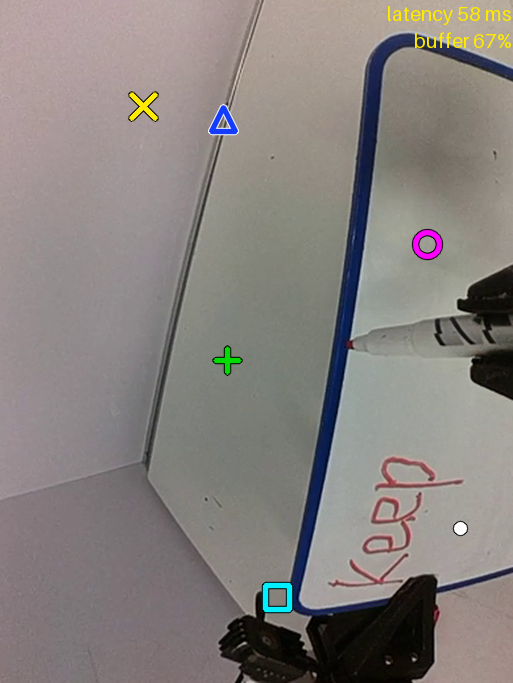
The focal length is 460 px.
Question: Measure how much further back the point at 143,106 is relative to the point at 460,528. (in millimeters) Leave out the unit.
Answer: 249

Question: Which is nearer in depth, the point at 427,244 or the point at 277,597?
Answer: point at 427,244

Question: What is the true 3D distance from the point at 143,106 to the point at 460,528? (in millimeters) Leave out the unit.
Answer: 530

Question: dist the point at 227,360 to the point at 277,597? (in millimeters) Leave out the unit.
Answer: 349

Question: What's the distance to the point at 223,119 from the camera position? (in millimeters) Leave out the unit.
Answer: 554

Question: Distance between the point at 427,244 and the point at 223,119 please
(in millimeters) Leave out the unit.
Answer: 473

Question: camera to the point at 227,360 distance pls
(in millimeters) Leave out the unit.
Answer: 588

